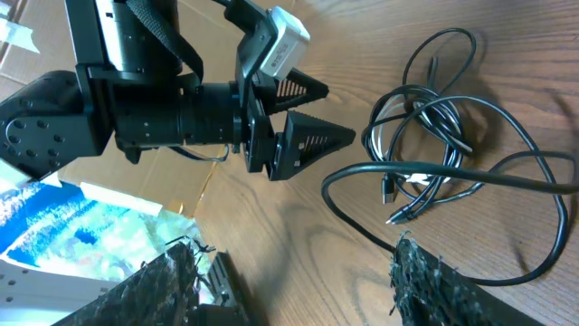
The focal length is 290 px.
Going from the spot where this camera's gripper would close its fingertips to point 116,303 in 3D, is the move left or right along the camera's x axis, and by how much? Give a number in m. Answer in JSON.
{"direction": "left", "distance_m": 0.037}

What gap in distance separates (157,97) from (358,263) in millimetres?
286

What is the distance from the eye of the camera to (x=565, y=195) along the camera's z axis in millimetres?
220

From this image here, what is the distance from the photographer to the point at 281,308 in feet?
1.450

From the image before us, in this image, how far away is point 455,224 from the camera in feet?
0.914

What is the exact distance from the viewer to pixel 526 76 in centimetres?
27.5

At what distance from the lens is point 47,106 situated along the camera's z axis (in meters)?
0.214

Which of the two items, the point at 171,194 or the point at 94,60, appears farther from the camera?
the point at 171,194

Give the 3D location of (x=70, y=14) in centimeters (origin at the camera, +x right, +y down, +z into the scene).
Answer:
(-14.9, -10.2, 20.0)

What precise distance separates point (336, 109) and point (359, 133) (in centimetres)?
9.6

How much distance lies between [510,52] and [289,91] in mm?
230

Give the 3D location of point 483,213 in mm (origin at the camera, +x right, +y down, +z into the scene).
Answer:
(177, 47, 262)

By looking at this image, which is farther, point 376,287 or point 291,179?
point 291,179

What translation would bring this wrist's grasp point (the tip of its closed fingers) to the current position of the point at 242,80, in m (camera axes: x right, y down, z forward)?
(-0.038, -0.103, 0.153)

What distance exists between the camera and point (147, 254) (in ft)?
3.241

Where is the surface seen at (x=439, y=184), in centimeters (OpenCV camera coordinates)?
(15.1, 2.3, 29.0)

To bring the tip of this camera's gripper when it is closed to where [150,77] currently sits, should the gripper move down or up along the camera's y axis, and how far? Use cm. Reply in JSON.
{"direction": "up", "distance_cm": 9.9}

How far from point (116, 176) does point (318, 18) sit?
73.5 centimetres

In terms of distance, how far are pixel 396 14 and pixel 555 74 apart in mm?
280

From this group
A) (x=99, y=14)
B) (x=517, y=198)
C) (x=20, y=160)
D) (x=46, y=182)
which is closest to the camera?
(x=99, y=14)

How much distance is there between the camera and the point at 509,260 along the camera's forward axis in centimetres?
23.3

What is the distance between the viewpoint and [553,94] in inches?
9.88

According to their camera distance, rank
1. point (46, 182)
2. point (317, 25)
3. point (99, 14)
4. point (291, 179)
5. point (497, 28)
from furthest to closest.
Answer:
point (46, 182), point (317, 25), point (291, 179), point (497, 28), point (99, 14)

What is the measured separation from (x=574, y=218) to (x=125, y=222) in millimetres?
1044

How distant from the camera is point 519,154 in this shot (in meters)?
0.253

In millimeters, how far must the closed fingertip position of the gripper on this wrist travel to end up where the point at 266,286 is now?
440
